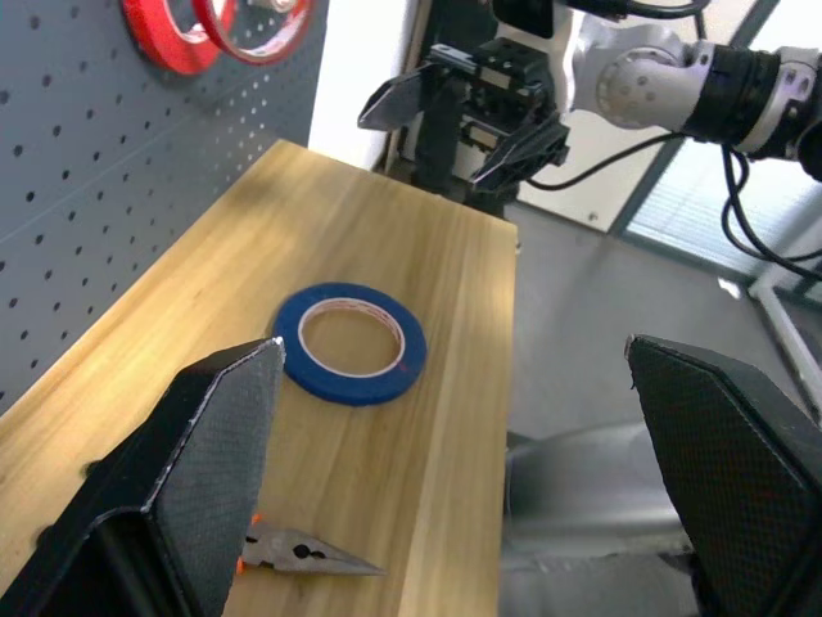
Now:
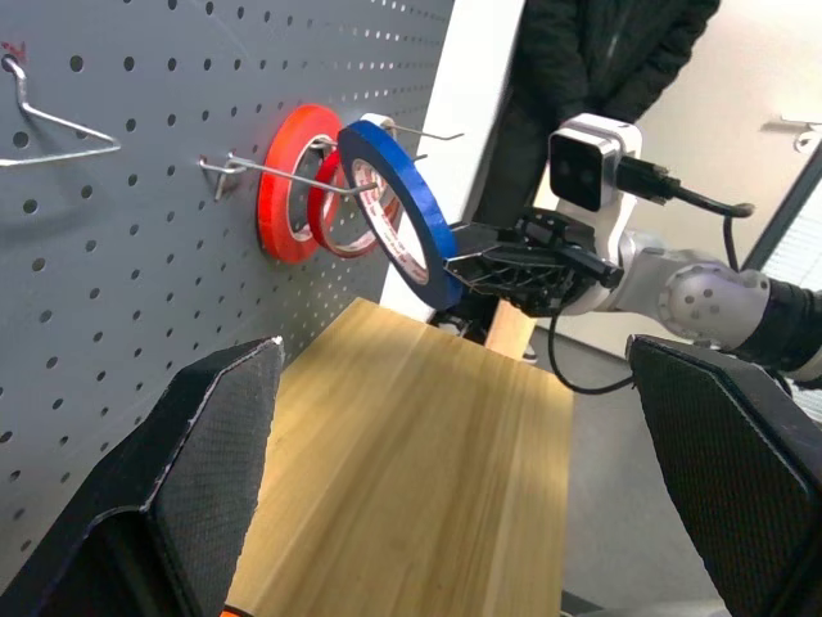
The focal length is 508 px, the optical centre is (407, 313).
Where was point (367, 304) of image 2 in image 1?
[292, 147]
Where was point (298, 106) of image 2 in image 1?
out of view
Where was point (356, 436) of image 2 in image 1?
[287, 285]
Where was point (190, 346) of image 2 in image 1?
[58, 176]
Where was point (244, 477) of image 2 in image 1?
on the gripper
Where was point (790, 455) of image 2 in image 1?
on the gripper
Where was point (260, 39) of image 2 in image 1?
out of view
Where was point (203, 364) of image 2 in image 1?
on the gripper
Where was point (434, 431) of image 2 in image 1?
[373, 276]
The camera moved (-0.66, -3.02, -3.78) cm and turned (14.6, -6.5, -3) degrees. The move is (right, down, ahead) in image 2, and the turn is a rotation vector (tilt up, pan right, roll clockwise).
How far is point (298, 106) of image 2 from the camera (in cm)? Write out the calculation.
Same point in image 1: out of view, so can't triangulate
Depth ~ 32.8 cm
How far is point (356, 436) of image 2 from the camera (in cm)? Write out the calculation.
Same point in image 1: (287, 285)
Lens distortion: small
With the camera's turn undone = (287, 285) rotated by (-14.6, 6.5, 3) degrees = (343, 410)
Shift in y = 410 - 436 = -26 px
Pixels from centre = 410 - 313 = 97 px
Depth = (focal length * move down - pixels from centre * move ahead) / shift = (508 * (-3.02) - 97 * (-3.78)) / (-26) = (-1534.16 - (-366.66)) / (-26) = -1167.5 / (-26) = 44.9 cm
